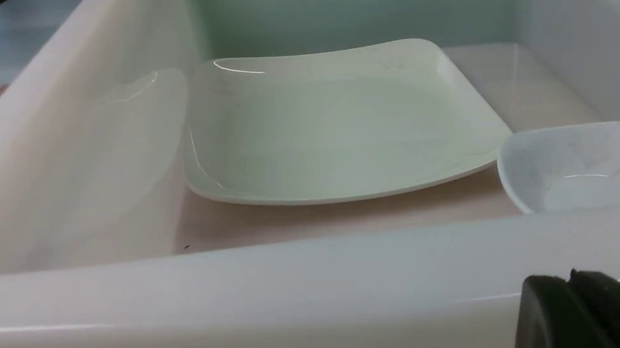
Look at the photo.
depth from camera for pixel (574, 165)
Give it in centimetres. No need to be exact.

About 37 cm.

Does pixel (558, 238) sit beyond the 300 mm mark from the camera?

Nope.

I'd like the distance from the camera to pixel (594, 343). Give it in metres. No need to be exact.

Estimated at 0.09 m.

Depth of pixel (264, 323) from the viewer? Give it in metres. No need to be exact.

Looks like 0.14 m.

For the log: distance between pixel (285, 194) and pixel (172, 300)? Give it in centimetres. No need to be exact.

They're about 26 cm apart.

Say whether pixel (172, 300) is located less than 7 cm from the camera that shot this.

Nope.

